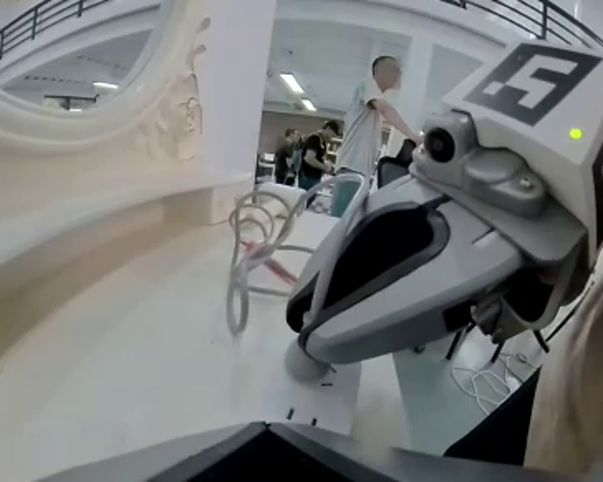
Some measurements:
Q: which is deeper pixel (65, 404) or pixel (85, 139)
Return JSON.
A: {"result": "pixel (85, 139)"}
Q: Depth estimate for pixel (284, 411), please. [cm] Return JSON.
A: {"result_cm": 12.0}
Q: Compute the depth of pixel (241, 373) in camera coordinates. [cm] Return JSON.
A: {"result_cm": 15.8}
